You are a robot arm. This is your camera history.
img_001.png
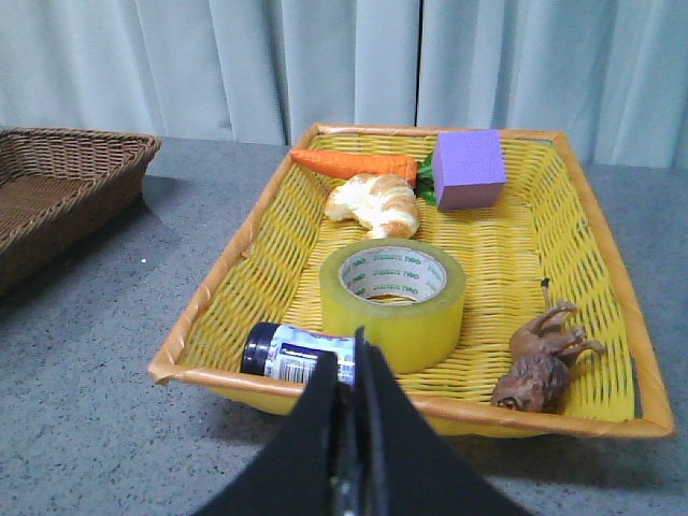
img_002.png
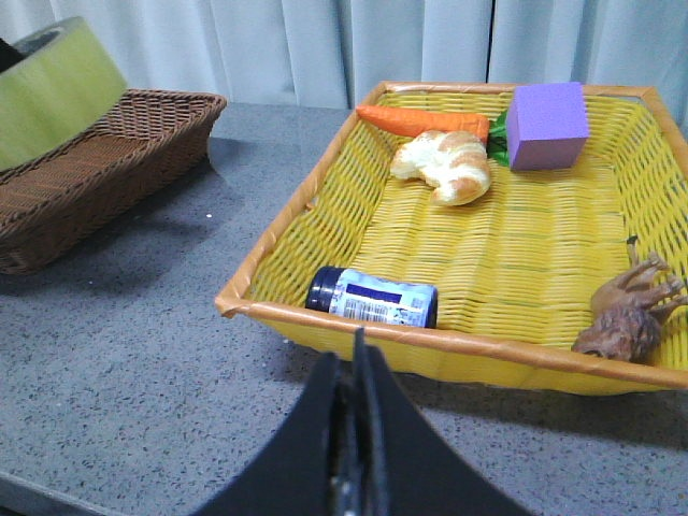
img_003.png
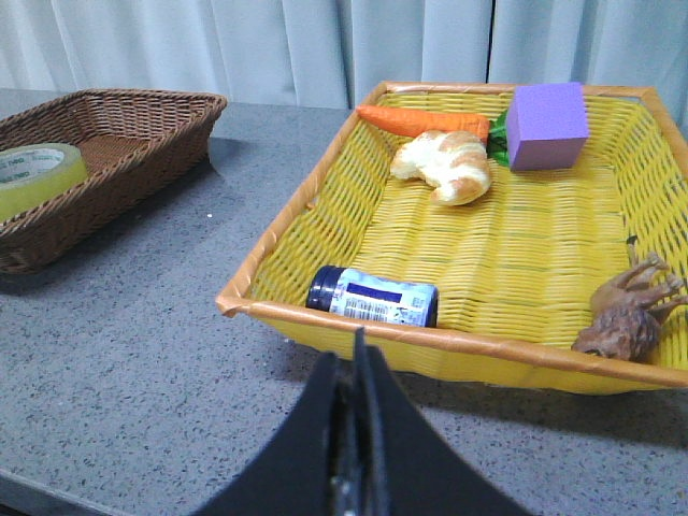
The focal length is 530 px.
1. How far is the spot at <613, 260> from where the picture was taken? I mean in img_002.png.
about 41.2 centimetres
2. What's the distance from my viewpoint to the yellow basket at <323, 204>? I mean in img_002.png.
about 44.3 centimetres
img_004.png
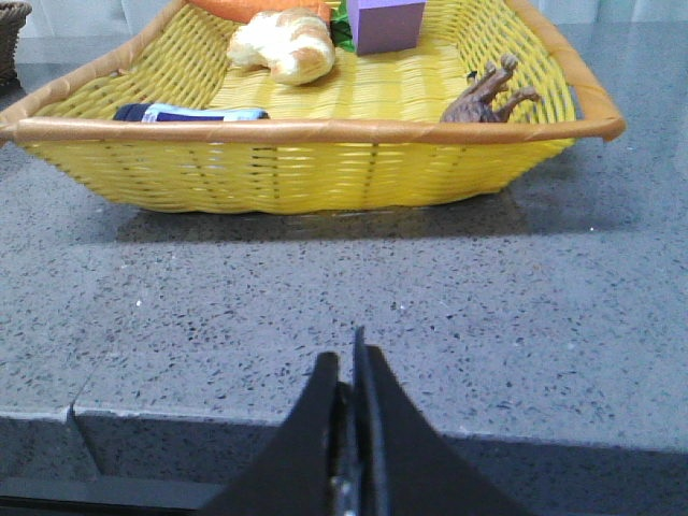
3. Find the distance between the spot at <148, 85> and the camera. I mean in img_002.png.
about 89.6 centimetres
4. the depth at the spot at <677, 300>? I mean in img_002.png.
about 31.2 centimetres
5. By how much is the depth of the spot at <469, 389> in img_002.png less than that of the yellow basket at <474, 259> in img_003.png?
9.7 centimetres
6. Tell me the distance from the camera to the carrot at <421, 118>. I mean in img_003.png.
about 53.3 centimetres
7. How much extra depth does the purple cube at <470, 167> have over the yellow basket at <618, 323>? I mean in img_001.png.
about 17.4 centimetres
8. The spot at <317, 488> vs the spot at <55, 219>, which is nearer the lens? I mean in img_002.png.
the spot at <317, 488>
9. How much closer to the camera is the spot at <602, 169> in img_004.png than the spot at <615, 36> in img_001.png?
30.8 centimetres
